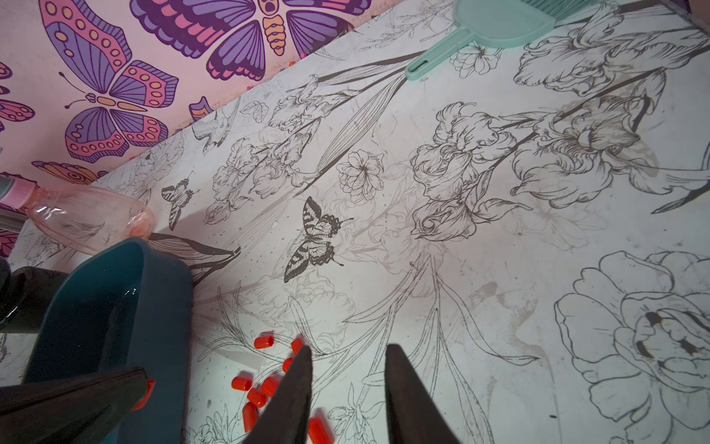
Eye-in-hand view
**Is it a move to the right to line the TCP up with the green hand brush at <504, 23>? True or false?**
True

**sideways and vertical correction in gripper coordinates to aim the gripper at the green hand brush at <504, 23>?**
Right by 16.5 cm, up by 14.1 cm

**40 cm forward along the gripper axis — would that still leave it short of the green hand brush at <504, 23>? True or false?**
False

